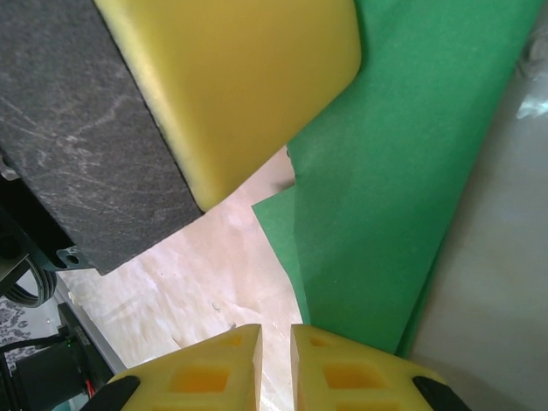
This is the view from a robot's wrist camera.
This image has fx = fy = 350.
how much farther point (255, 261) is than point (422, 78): 5.5 centimeters
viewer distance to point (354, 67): 6.6 centimeters
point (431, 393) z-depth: 5.7 centimeters
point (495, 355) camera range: 6.5 centimeters
